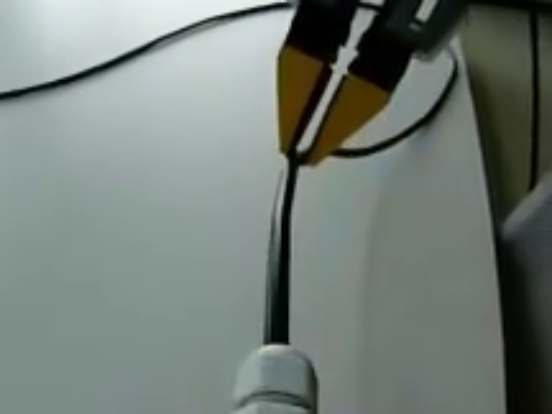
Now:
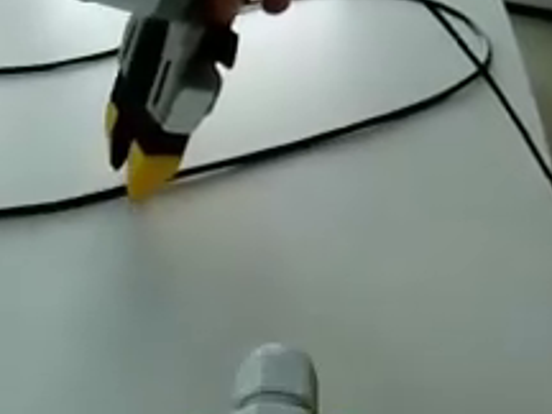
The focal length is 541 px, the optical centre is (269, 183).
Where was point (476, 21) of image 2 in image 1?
hidden
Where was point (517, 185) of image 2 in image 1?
[452, 183]
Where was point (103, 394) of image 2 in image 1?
[75, 385]
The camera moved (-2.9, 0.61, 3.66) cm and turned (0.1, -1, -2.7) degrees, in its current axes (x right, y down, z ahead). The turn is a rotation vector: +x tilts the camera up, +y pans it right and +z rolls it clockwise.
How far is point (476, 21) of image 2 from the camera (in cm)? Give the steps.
Same point in image 1: hidden, so can't triangulate
Estimated depth ≈ 53.3 cm
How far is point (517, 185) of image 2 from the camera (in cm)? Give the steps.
Same point in image 1: (452, 183)
Lens distortion: too large to triangulate
Estimated depth ≈ 34.7 cm
